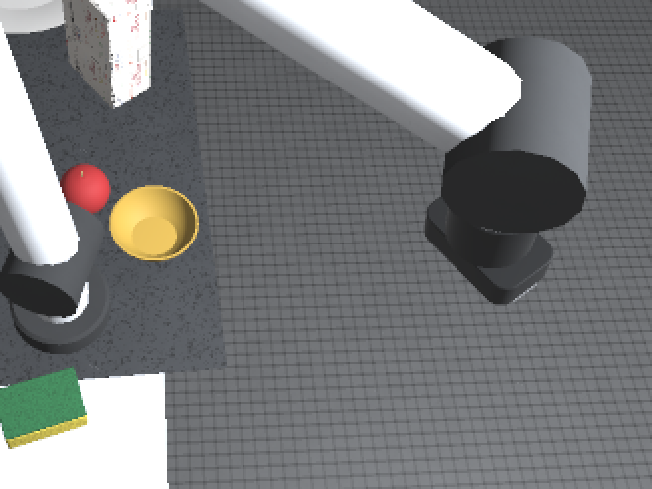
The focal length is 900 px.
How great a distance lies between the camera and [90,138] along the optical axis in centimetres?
114.1

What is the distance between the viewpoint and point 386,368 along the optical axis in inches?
78.15

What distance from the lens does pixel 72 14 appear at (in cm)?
109.5

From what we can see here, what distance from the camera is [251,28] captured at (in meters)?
0.523

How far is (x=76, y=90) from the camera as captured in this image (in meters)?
1.175

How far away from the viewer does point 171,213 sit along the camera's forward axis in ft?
3.582

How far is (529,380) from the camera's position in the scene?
6.659 ft

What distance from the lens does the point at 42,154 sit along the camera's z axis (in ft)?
2.476
